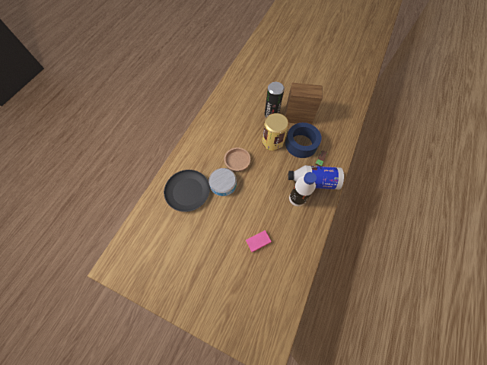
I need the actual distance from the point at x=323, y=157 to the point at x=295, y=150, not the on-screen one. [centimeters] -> 9.9 cm
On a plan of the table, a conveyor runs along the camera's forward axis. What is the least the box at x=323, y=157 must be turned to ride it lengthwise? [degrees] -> 27 degrees
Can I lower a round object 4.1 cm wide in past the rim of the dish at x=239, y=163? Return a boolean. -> True
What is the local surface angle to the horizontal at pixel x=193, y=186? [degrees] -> 0 degrees
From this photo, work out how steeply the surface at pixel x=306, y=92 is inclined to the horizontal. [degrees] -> 1 degree
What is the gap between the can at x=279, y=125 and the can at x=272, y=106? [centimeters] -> 5.4 cm
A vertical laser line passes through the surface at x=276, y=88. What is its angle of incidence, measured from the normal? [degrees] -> 2 degrees
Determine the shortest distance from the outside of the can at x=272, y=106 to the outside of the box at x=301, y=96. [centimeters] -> 2.2 cm
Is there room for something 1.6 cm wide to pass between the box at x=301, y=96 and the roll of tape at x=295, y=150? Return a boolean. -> True
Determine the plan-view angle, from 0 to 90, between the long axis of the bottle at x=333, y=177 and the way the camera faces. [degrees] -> 87 degrees
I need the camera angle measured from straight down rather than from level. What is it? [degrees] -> 24 degrees
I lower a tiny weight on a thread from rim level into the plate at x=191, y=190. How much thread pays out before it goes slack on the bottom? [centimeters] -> 1.5 cm
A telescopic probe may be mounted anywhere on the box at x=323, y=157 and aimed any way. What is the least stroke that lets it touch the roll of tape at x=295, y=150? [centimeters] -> 1.6 cm
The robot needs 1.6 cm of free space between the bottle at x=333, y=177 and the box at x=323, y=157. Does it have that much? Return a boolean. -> True
